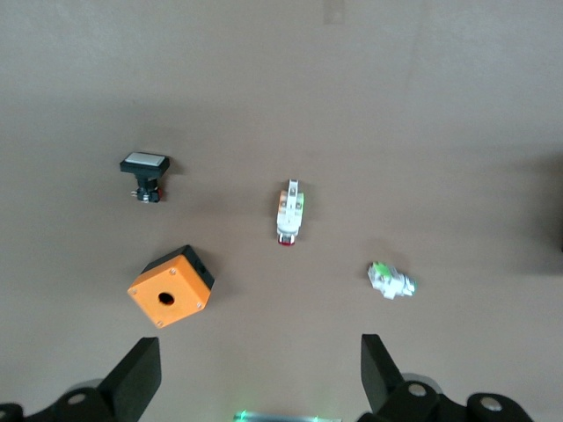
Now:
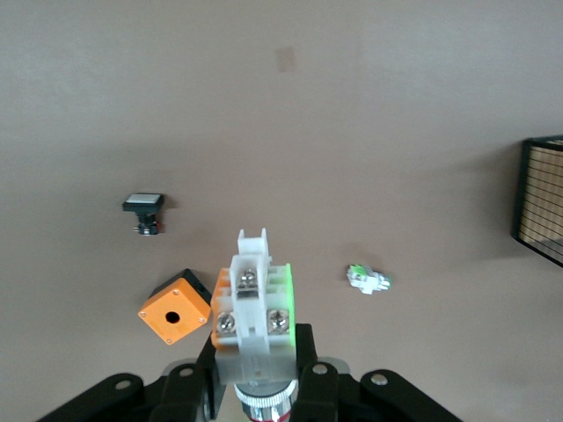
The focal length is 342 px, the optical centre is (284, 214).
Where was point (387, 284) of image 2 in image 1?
[412, 289]
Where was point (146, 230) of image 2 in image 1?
[145, 196]
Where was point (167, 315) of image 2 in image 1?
[160, 295]
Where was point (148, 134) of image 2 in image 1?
[157, 83]
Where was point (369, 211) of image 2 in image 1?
[404, 204]
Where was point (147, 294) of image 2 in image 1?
[140, 267]
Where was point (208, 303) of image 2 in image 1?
[208, 287]
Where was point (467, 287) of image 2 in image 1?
[499, 301]
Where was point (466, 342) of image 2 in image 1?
[486, 360]
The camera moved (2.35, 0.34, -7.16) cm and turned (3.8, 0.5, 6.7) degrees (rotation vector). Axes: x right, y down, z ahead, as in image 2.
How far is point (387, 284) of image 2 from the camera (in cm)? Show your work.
In image 1: (412, 289)
Lens distortion: small
With the camera's turn undone = (412, 289) rotated by (-3.8, -0.5, -6.7) degrees = (420, 297)
Disparity in x = 420 - 387 = 33 px
Pixels from centre = 420 - 284 = 136 px
Depth = (focal length × move right - pixels from centre × move ahead) / disparity = (342 × 2.35 - 136 × (-7.16)) / 33 = (803.7 - (-973.76)) / 33 = 1777.46 / 33 = 53.9 cm
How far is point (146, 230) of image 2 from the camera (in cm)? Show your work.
In image 1: (145, 196)
Lens distortion: small
With the camera's turn undone = (145, 196) rotated by (-3.8, -0.5, -6.7) degrees = (142, 235)
Disparity in y = 235 - 230 = 5 px, too small to triangulate
Depth by eye ≈ 50.8 cm
